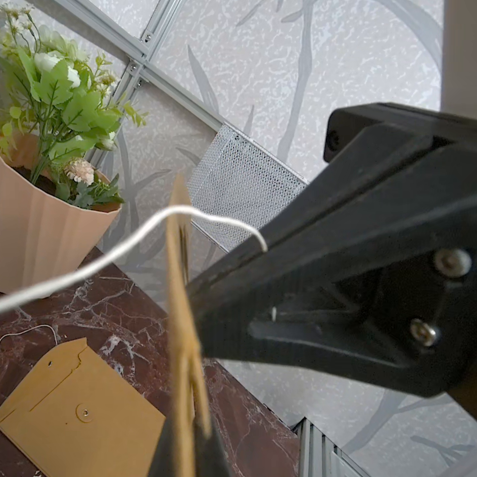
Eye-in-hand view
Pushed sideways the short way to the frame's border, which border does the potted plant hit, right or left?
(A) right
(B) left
B

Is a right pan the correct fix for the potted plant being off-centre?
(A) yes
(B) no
B

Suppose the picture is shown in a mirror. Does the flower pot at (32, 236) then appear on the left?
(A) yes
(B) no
B

